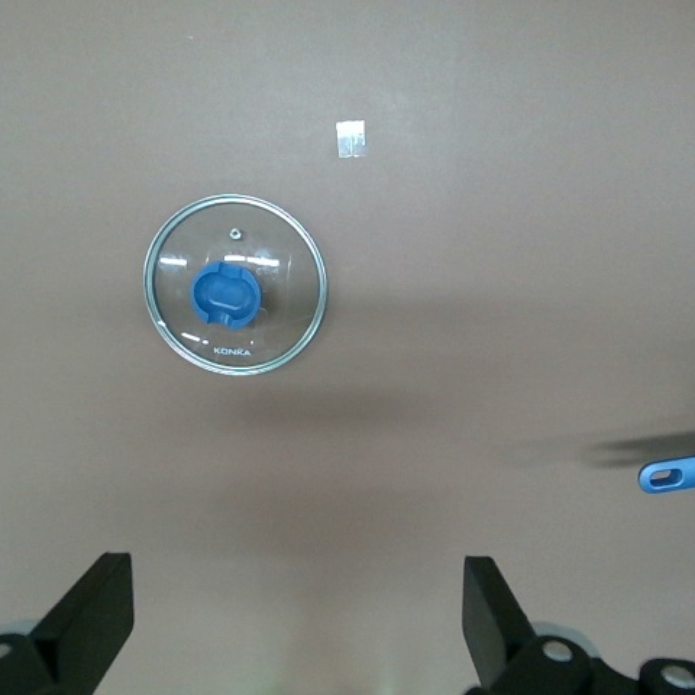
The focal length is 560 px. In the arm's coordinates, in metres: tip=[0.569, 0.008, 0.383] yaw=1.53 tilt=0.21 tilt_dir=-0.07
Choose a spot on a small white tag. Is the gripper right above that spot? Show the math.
Small white tag: at (354, 141)
Where the gripper would land: (327, 297)
Error right in the image ≈ 0.028 m
Error up in the image ≈ 0.141 m
Image right, in the arm's axes = (cos(yaw), sin(yaw)) = (cos(1.53), sin(1.53)) = (0.041, 0.999)
Image up, in the arm's axes = (-sin(yaw), cos(yaw)) = (-0.999, 0.041)
Move = error right × image right + error up × image up = 0.028 × (0.041, 0.999) + 0.141 × (-0.999, 0.041) = (-0.140, 0.034) m
Goal = tip + move = (0.569, 0.008) + (-0.140, 0.034) = (0.429, 0.042) m
Distance to move = √((-0.140)² + 0.034²) = 0.144 m
Lined up (within 0.02 m)? 0.144 ≥ 0.02, so no
